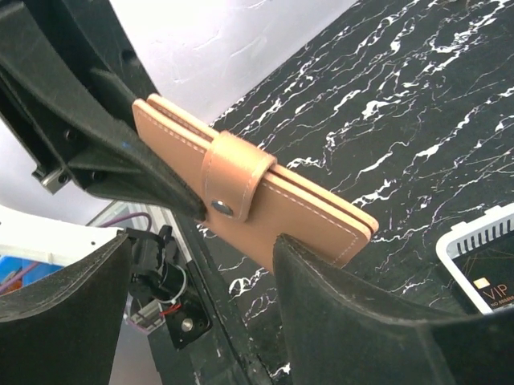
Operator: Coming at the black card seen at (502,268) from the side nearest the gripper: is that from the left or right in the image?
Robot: left
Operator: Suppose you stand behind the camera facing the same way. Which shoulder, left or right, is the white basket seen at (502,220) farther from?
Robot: left
